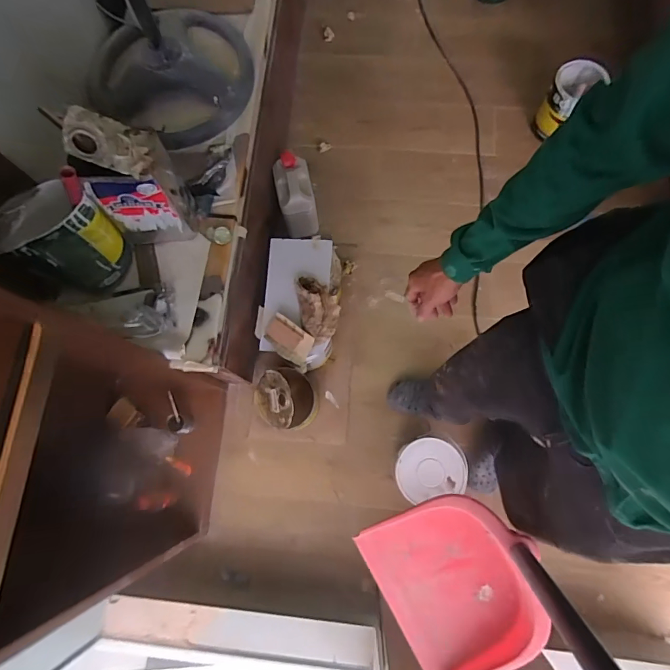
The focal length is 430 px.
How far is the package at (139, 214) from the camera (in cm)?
88.0
